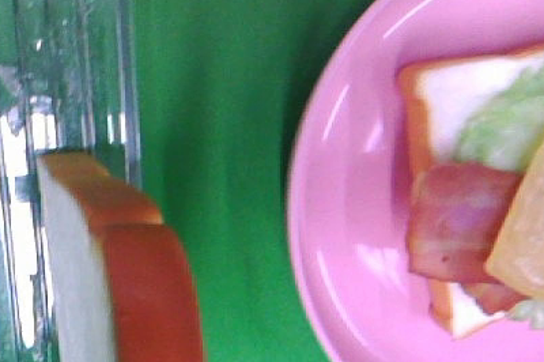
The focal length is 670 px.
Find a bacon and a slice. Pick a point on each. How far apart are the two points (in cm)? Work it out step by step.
Bacon: at (461, 200), depth: about 25.0 cm
Slice: at (123, 289), depth: about 14.0 cm
Gap across the image: about 11.3 cm
Depth gap = 25.0 - 14.0 = 11.0 cm
Total distance = sqrt(gap across the image^2 + depth gap^2) = sqrt(11.3^2 + 11.0^2) = 15.8 cm
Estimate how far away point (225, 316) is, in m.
0.283
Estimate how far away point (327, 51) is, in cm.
26.3
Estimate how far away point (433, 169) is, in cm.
24.6
